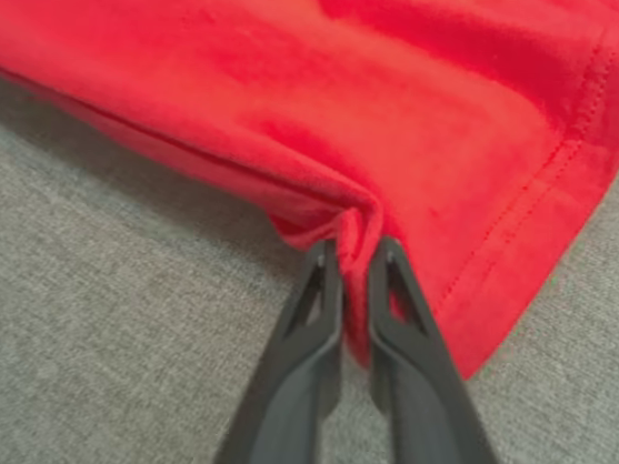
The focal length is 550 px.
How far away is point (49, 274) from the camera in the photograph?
0.451ft

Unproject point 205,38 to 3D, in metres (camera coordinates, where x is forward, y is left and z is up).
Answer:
(0.145, 0.028, 0.052)

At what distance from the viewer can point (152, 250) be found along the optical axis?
0.464ft

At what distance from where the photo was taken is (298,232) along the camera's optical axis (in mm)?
133

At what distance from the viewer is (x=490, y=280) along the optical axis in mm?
131

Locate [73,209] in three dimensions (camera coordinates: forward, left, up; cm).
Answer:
(14.5, 6.2, 0.6)

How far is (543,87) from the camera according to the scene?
0.494ft

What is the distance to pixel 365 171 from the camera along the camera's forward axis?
0.13 metres

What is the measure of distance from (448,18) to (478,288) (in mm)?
77

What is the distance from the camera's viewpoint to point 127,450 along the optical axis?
122mm

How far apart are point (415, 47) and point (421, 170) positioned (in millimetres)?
44

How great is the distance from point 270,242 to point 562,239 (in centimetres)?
7.7

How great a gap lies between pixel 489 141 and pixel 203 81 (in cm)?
7.7

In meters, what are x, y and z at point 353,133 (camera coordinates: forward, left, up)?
(0.136, -0.011, 0.025)

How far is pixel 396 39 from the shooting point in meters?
0.15

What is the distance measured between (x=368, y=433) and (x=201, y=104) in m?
0.09

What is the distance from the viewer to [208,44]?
0.14 m

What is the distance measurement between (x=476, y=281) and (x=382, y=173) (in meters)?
0.03
